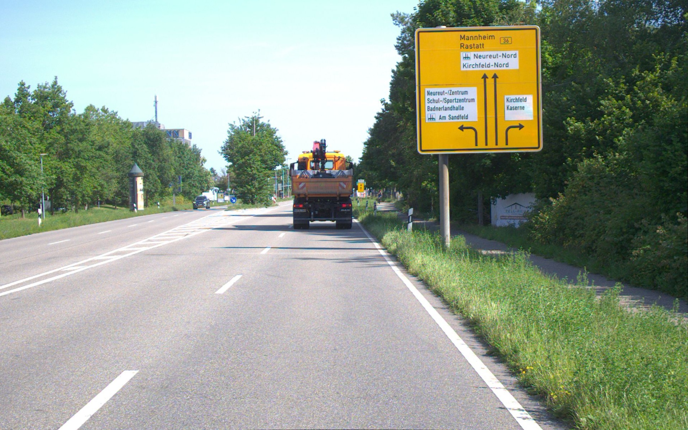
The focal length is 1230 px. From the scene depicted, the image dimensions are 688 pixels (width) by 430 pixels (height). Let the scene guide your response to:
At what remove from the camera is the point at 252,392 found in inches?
363

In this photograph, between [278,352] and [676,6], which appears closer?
[278,352]

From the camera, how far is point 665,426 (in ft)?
22.8

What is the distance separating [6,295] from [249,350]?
7.41 metres

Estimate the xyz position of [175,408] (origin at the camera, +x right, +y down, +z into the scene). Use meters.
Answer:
(-1.16, 1.36, 8.52)

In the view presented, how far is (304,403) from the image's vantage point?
8.71m

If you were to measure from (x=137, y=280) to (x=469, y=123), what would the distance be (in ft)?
43.7

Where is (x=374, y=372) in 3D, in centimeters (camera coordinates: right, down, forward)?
(28, 135, 1030)

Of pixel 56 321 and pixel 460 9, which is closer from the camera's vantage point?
pixel 56 321

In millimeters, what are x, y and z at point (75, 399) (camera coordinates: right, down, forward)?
(-1898, 1339, 8759)

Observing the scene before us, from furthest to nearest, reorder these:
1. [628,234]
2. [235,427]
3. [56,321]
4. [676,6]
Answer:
[676,6] → [628,234] → [56,321] → [235,427]

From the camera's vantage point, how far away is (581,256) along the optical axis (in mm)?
27714

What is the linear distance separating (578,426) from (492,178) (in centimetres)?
4315

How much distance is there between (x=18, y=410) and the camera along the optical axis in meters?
8.44

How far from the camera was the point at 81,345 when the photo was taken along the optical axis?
11935 millimetres

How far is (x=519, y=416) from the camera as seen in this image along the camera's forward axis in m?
8.28

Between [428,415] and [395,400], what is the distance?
51 cm

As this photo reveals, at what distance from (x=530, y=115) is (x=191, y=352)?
70.3ft

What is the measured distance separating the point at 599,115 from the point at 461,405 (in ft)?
91.2

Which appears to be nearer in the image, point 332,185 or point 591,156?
point 591,156

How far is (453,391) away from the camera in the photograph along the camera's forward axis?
9.41 m

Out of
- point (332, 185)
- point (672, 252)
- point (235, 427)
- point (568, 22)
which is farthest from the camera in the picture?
point (332, 185)

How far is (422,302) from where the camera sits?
16.9 metres
